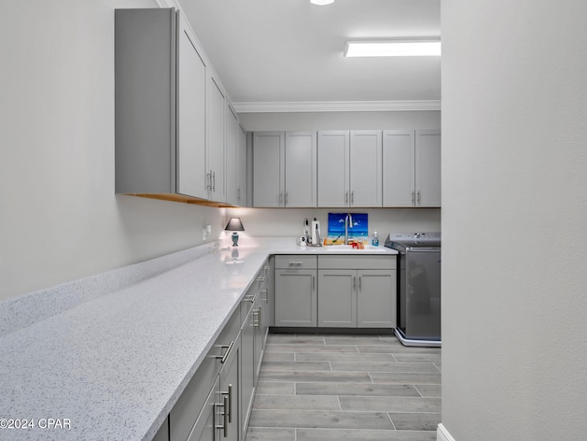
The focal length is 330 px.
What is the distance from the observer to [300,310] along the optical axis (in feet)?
11.6

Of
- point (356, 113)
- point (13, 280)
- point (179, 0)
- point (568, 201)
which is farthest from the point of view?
point (356, 113)

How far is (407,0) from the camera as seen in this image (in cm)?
217

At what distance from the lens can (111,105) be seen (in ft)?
5.38

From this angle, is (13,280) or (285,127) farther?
(285,127)

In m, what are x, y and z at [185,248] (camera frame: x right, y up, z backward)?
(-0.88, -0.22, -2.68)

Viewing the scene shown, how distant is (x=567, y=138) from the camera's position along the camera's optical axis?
34.1 inches

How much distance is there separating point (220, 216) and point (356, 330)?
2.02 m

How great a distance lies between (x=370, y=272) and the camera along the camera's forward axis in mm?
3512

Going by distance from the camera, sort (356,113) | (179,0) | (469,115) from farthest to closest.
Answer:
1. (356,113)
2. (179,0)
3. (469,115)

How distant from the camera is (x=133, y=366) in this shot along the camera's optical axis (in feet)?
2.57

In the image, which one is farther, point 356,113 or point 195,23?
point 356,113

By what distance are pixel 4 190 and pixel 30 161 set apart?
15cm

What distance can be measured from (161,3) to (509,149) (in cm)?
216

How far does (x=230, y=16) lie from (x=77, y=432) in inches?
99.9

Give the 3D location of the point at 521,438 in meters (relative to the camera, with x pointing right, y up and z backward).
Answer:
(0.73, -0.70, -1.06)

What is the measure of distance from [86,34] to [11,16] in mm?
410

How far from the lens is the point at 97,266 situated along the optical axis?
1.52 metres

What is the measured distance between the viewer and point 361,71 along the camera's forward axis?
10.4 ft

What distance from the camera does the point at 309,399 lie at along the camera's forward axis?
7.33 feet

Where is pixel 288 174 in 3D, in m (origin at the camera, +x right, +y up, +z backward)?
(-0.06, 0.54, -3.86)

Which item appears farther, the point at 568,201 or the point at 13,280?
the point at 13,280

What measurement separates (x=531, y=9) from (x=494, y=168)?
1.64ft
